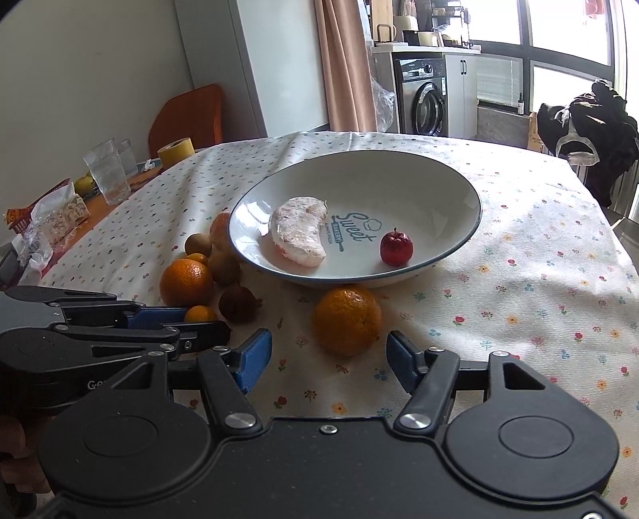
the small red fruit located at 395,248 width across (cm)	2.5
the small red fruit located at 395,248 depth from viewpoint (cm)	20.2
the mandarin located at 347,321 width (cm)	3.8
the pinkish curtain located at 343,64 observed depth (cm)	103.4
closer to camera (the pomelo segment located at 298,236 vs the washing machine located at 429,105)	pomelo segment
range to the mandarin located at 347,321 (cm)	15.1
